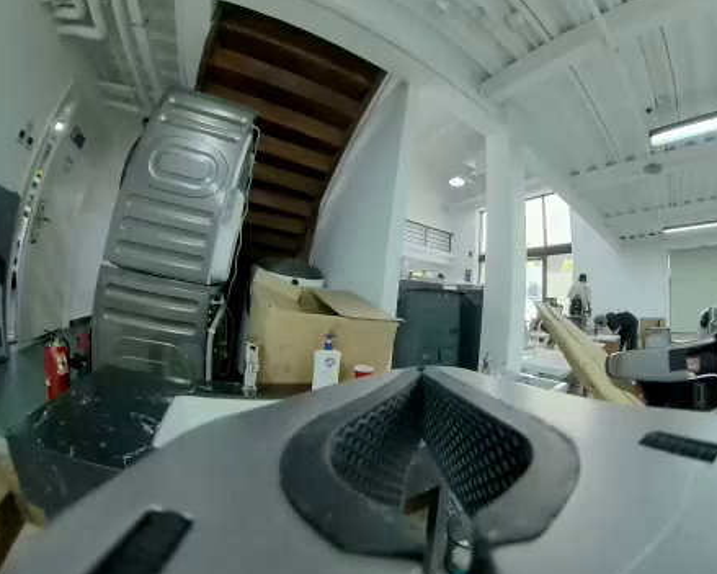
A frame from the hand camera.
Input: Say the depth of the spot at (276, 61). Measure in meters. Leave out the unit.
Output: 1.3
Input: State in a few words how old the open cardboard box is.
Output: Can't tell from the photo.
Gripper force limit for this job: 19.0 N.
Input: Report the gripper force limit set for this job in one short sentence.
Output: The gripper force limit is 19.0 N.
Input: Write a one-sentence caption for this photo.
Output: A cardboard box and a pump bottle sit beneath a wooden staircase in a white-walled workspace, with people in the background.
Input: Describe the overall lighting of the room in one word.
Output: Bright
